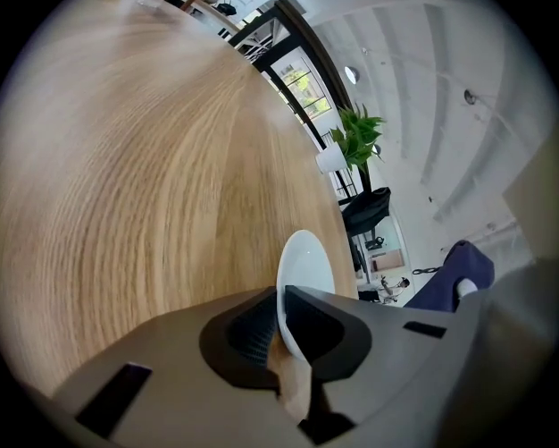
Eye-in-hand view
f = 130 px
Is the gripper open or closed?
It looks open.

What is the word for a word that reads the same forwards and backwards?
A palindrome.

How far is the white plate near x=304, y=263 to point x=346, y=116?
0.510 metres

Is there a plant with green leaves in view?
Yes, there is.

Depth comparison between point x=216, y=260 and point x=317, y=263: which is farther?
point x=317, y=263

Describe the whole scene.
A tilted wrist-camera view shows a wooden surface with a round white object near the gray and black gripper. Beyond it are a green plant in a white pot, a black-framed window and a white ceiling. Something dark blue is on the right side.

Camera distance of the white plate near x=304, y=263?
0.155 metres

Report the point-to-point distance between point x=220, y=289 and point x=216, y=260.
0.018 metres

